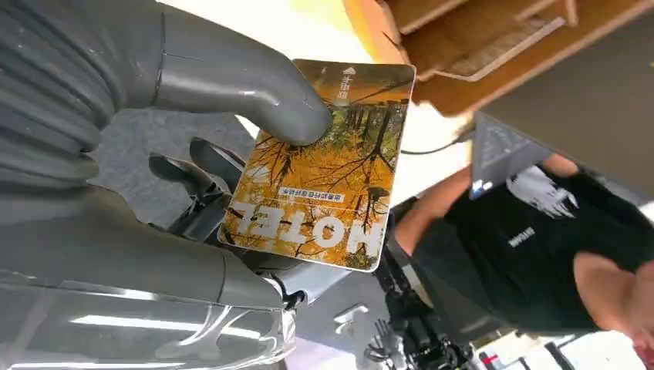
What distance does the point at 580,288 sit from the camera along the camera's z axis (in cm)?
70.0

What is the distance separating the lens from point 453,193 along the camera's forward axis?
86.4 cm

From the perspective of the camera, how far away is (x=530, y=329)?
71.8 centimetres

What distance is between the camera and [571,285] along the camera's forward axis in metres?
0.713

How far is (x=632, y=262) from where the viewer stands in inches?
27.63
